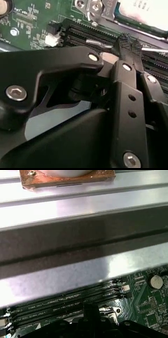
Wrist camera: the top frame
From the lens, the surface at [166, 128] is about eighty-five millimetres away.
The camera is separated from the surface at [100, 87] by one hundred thirteen millimetres.
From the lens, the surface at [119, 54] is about one hundred thirty-six millimetres away.
